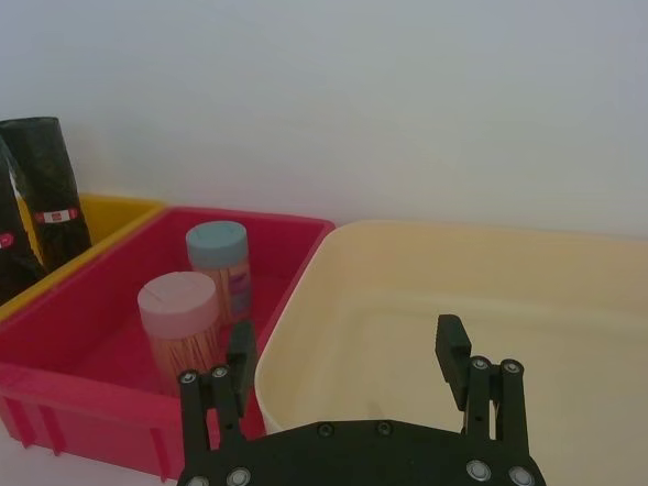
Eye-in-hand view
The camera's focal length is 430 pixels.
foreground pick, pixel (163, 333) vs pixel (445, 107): pixel (163, 333)
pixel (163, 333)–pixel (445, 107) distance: 0.26 m
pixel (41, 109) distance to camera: 0.45 m
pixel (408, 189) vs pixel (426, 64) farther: pixel (408, 189)
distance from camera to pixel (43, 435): 0.26 m
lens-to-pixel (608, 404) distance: 0.28 m
